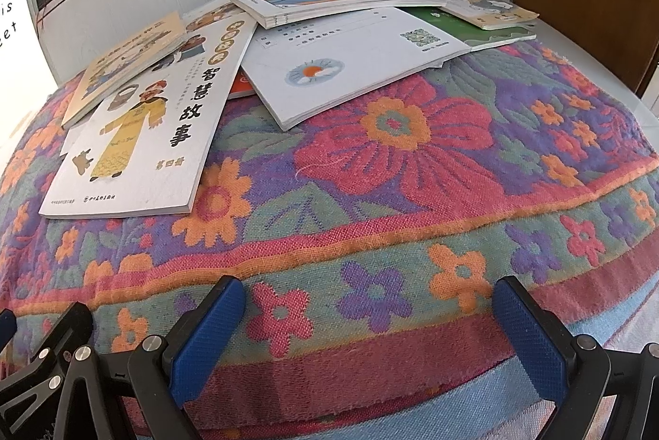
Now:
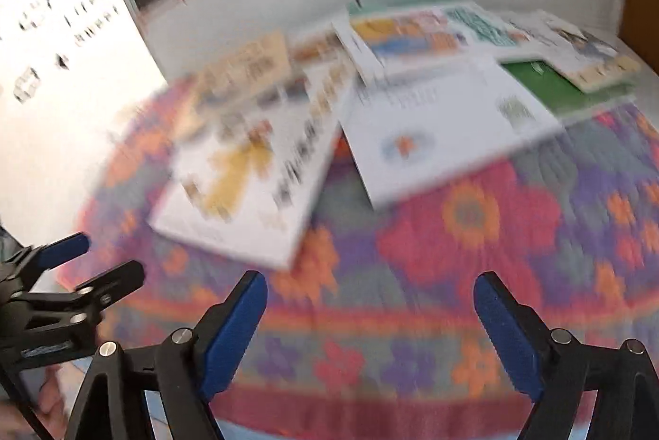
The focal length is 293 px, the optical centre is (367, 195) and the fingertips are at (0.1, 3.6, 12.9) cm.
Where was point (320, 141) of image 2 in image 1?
[220, 83]
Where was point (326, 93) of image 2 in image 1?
[224, 43]
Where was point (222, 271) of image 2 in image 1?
[116, 236]
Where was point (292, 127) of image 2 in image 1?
[189, 77]
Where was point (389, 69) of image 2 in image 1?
[288, 11]
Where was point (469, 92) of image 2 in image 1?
[371, 26]
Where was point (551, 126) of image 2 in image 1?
[458, 45]
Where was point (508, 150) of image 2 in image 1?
[419, 66]
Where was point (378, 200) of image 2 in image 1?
[286, 120]
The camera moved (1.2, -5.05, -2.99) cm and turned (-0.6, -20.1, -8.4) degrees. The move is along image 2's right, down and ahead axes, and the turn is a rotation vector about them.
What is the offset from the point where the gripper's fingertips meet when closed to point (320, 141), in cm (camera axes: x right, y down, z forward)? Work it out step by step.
In image 1: (220, 83)
Lens distortion: too large to triangulate
Depth ≈ 23.1 cm
Right of the camera ≈ -3.8 cm
Down from the camera ≈ -4.4 cm
Offset = (right, down, depth) - fingertips = (-3.8, -4.4, 23.1) - (0.1, 3.6, 12.9) = (-3.9, -8.0, 10.2) cm
Would closing now pinch that exact spot? no
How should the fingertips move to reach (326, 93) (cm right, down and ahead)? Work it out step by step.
In image 1: (224, 43)
Lens distortion: too large to triangulate
Depth ≈ 26.7 cm
Right of the camera ≈ -3.9 cm
Down from the camera ≈ -9.8 cm
Offset = (right, down, depth) - fingertips = (-3.9, -9.8, 26.7) - (0.1, 3.6, 12.9) = (-4.0, -13.4, 13.8) cm
Would closing now pinch that exact spot? no
